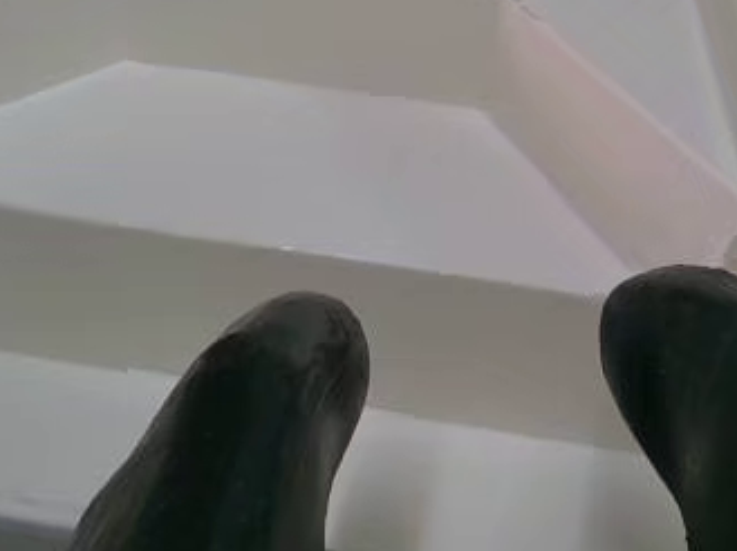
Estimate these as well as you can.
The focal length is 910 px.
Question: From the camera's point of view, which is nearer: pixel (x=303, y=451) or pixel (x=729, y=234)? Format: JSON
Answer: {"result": "pixel (x=303, y=451)"}

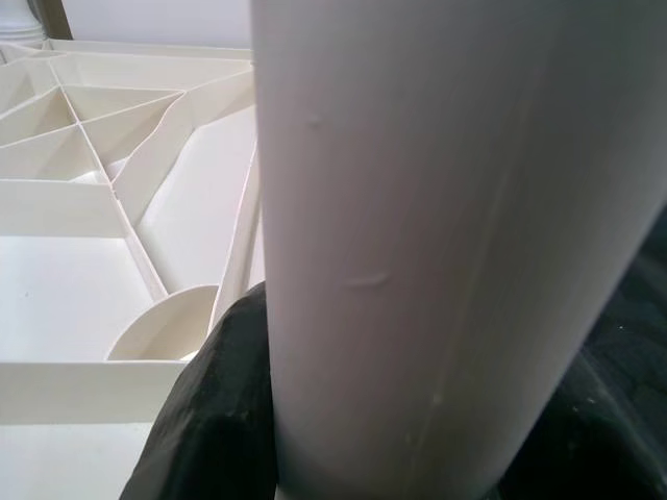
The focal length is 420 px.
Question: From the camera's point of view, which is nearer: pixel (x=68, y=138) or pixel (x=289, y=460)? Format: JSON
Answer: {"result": "pixel (x=289, y=460)"}

